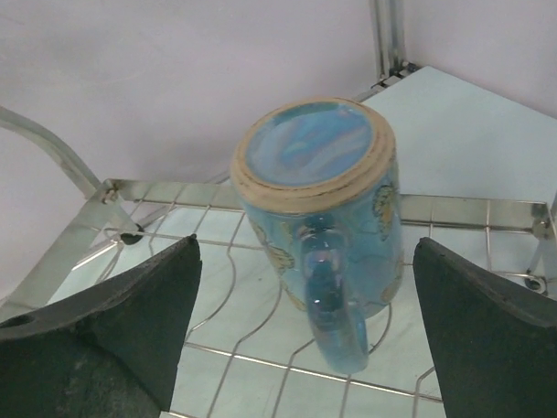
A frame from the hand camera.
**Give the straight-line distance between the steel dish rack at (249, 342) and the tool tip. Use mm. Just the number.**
135

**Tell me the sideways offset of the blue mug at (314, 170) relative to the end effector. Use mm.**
3 right

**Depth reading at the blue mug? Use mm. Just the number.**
183

